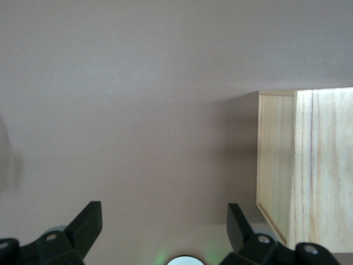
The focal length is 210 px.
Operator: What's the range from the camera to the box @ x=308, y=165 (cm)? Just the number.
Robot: 41.2
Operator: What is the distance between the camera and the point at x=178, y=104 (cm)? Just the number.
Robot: 61.0
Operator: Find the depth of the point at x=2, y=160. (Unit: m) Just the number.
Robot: 0.659
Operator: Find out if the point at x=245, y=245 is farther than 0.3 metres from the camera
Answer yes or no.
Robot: no
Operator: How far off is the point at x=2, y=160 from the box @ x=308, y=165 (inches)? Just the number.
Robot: 33.1
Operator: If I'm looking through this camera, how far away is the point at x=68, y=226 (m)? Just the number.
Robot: 0.122
